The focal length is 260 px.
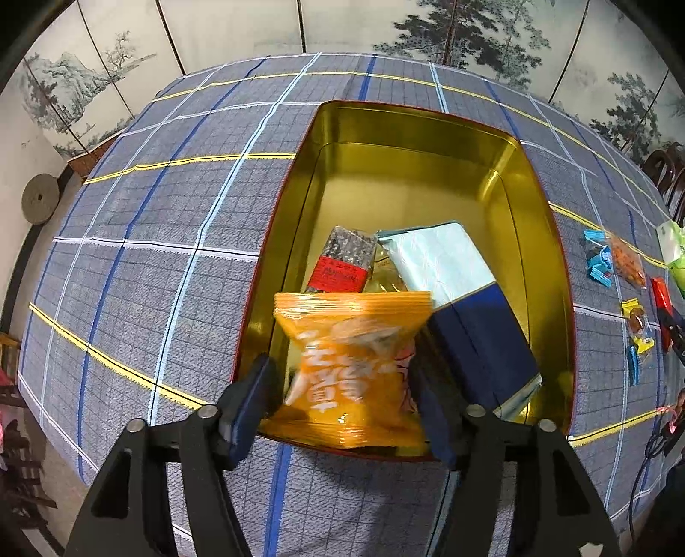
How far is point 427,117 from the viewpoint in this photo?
0.573 ft

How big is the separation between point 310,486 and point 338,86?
41.2 cm

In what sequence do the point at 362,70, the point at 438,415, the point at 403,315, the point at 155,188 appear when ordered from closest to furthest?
1. the point at 438,415
2. the point at 403,315
3. the point at 155,188
4. the point at 362,70

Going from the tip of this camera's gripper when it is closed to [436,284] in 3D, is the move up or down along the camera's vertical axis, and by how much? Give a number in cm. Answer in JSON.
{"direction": "up", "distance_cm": 3.8}

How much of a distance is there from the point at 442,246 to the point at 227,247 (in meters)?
0.148

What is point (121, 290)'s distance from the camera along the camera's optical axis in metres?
0.173

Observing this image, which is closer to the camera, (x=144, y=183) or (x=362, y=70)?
(x=144, y=183)

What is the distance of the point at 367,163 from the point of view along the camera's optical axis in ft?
0.685

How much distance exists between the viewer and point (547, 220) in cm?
13.4

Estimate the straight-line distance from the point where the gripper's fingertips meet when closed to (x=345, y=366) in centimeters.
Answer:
3.8

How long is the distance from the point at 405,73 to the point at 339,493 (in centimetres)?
49.7

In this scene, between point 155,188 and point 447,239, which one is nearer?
point 447,239

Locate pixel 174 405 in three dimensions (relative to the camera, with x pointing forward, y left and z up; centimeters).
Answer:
(14.1, 11.4, -7.7)

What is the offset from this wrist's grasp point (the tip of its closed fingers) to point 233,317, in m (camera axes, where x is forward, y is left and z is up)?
(0.032, 0.070, 0.018)

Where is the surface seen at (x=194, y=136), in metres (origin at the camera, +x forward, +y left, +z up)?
(0.245, 0.180, 0.189)

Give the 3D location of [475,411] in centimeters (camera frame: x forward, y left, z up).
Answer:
(6.9, -4.2, -3.8)

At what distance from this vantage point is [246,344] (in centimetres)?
11.1

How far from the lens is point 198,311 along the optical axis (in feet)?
0.542

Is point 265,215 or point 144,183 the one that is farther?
point 144,183

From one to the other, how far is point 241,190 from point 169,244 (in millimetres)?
78

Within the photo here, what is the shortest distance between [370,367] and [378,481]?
0.090 m

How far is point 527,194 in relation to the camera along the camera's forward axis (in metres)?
0.158

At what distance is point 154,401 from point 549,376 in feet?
0.858

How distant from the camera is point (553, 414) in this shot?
101 mm

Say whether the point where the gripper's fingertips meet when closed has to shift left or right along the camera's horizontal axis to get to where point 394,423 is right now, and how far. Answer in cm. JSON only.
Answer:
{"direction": "right", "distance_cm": 2.0}

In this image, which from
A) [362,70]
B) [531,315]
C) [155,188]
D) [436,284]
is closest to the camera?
[436,284]

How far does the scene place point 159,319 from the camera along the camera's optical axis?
163 millimetres
